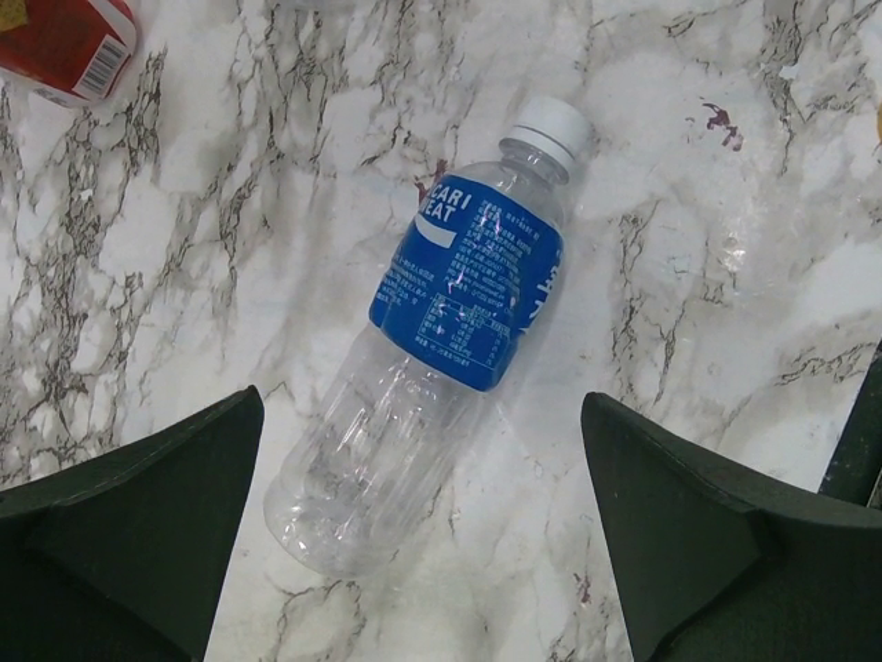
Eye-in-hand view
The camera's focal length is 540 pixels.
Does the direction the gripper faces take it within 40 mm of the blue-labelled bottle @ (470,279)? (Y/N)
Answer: Y
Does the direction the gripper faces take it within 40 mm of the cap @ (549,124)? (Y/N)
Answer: N
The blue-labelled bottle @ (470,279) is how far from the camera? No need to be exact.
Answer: 199 mm
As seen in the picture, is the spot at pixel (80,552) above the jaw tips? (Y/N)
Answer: N
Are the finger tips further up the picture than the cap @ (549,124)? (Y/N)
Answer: N
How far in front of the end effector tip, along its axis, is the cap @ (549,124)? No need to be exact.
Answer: 118 mm
